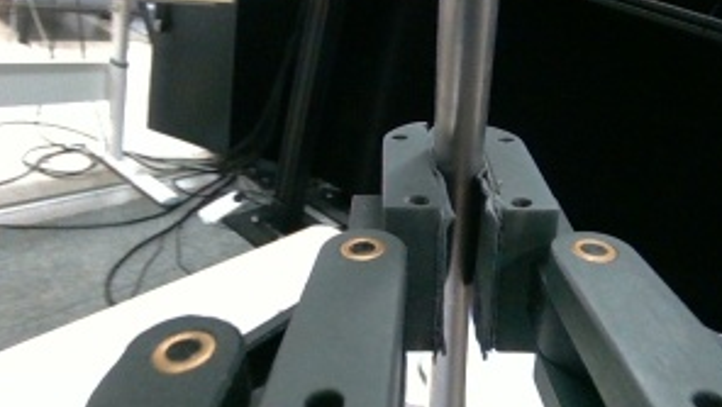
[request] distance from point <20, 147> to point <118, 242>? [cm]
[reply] 71.5 centimeters.
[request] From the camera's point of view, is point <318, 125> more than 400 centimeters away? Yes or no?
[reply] No.
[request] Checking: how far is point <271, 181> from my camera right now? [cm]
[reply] 208.7 centimeters.
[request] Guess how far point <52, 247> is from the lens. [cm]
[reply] 157.8 centimeters.
